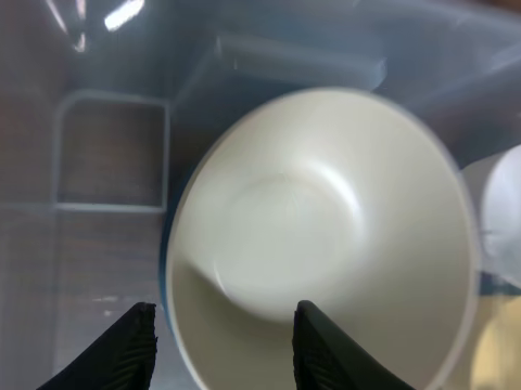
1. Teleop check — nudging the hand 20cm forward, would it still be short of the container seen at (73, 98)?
nope
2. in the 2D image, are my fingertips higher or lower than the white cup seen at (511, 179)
In the 2D image, the fingertips appear lower than the white cup seen at (511, 179).
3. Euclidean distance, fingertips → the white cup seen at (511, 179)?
It measures 30.1cm.
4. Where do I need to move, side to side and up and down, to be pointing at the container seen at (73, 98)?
Translate 9.2cm left and 2.9cm up.
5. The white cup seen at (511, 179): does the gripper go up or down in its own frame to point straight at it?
Go down.
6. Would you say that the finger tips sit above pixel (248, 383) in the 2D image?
Yep.
